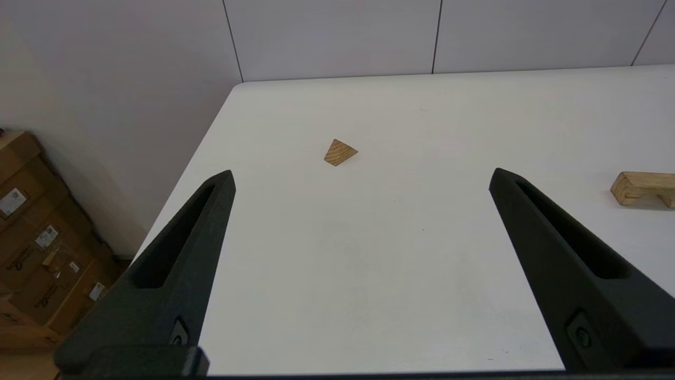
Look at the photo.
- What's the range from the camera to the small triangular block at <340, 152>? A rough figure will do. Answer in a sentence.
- The camera is 50 cm from the small triangular block at <340, 152>.
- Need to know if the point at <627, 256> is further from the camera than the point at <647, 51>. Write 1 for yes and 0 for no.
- 0
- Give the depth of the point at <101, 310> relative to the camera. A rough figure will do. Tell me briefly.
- Estimated at 6 cm.
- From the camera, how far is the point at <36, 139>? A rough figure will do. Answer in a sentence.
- Its depth is about 88 cm.
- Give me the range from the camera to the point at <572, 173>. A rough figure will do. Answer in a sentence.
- It's roughly 45 cm from the lens.
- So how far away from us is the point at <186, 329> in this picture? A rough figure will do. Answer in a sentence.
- It's 7 cm away.
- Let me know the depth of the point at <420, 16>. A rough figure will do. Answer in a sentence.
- Its depth is about 63 cm.
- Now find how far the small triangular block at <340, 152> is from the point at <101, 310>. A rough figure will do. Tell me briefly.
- About 45 cm apart.
